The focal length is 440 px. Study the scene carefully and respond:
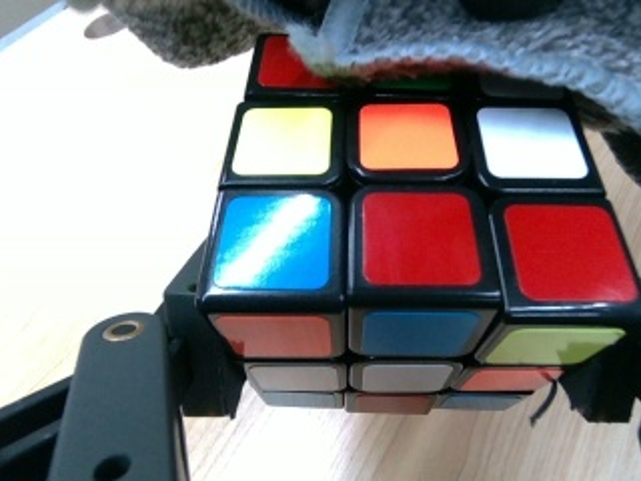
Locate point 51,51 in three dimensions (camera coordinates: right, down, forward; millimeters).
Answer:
(-231, -163, 384)

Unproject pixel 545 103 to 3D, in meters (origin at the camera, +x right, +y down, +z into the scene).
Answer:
(0.040, -0.024, 0.075)

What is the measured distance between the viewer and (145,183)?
0.248 m

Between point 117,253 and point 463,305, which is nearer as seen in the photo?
point 463,305

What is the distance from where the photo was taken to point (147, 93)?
30.5 centimetres

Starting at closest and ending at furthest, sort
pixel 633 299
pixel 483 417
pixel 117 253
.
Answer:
pixel 633 299
pixel 483 417
pixel 117 253

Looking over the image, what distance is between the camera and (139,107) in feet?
0.976

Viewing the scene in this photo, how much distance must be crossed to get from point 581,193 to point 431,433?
0.101 meters

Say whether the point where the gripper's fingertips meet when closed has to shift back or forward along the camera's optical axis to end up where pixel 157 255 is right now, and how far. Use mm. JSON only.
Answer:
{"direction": "forward", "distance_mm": 101}

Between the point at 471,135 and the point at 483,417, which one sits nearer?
the point at 471,135

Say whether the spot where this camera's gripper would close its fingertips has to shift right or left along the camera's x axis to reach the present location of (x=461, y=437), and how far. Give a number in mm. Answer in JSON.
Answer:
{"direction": "right", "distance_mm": 29}

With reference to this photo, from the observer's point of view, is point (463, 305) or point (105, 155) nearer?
point (463, 305)

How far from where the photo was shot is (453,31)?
0.213 feet

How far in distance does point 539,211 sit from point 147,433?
0.202 ft

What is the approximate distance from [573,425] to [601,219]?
0.319 ft

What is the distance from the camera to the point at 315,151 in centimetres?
6.3

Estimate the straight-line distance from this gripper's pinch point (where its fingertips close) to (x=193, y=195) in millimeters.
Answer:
148

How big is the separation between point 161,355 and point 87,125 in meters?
0.283

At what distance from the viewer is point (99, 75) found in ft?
1.108

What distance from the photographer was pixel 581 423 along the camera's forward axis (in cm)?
12.9

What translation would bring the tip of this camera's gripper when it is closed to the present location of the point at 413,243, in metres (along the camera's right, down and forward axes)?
(-0.003, -0.007, -0.055)

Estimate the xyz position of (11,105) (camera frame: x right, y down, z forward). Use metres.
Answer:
(-0.234, -0.103, 0.341)

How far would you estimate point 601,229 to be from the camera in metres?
0.061

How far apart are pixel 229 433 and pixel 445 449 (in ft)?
0.244

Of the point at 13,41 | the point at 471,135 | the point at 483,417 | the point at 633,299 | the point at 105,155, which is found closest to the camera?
the point at 633,299

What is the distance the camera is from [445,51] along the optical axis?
0.064m

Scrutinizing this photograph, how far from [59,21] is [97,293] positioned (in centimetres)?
34.2
